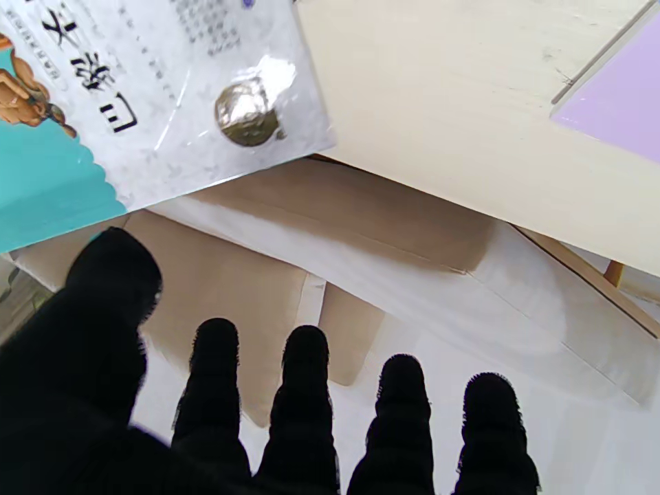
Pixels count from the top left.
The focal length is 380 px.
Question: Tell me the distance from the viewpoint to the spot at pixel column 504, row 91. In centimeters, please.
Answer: 32.0 centimeters.

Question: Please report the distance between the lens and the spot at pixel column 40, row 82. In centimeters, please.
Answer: 14.5 centimeters.

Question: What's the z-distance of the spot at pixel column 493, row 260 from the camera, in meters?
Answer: 0.551 meters.

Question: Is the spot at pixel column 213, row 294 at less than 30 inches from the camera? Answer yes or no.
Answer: Yes.

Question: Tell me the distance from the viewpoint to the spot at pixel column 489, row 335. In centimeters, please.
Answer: 51.9 centimeters.

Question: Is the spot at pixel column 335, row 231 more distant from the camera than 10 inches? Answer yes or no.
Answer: Yes.

